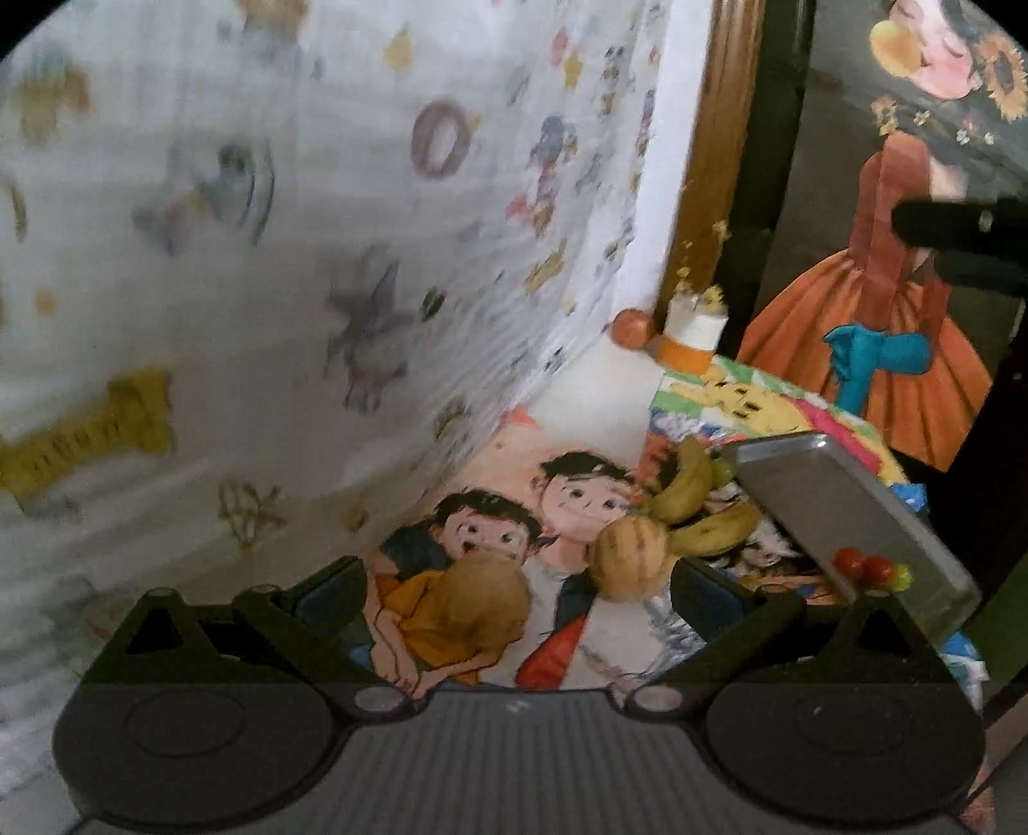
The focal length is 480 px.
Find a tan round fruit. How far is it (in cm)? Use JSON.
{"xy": [479, 595], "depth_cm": 22.0}
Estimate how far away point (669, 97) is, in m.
0.529
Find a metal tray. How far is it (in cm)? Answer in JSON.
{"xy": [855, 508], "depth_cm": 39.9}
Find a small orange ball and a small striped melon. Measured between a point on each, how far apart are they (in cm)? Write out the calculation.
Small orange ball: pixel (631, 328), depth ≈ 64.5 cm
Small striped melon: pixel (630, 553), depth ≈ 25.4 cm
Difference in the image plane ≈ 24.5 cm
Depth difference = 64.5 - 25.4 = 39.1 cm
Total distance = √(difference in the image plane² + depth difference²) = √(24.5² + 39.1²) = 46.1 cm
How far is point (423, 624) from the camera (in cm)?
23.9
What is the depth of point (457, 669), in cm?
22.0
